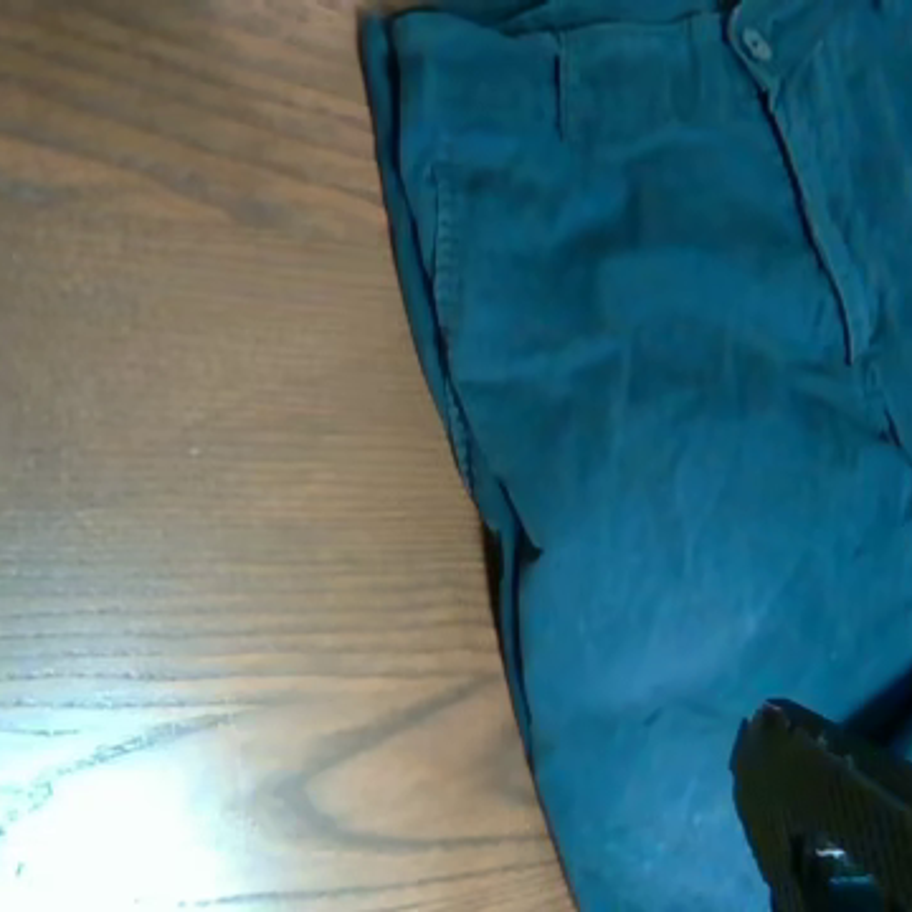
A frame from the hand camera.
<question>Determine the axial distance between the fingertips and the button at (761, 51).
(a) 35.0 cm (b) 21.5 cm</question>
<answer>a</answer>
<question>How far ahead of the fingertips, along the approach axis, is the navy fabric at (768, 214)?
(a) 55.9 cm (b) 32.3 cm (c) 18.7 cm (d) 96.6 cm</question>
<answer>b</answer>
<question>State whether the navy fabric at (768, 214) appears left or right of the gripper.
(a) left (b) right</question>
<answer>b</answer>
<question>sideways offset the button at (761, 51) vs gripper
(a) right 19.2 cm (b) left 19.2 cm</question>
<answer>a</answer>
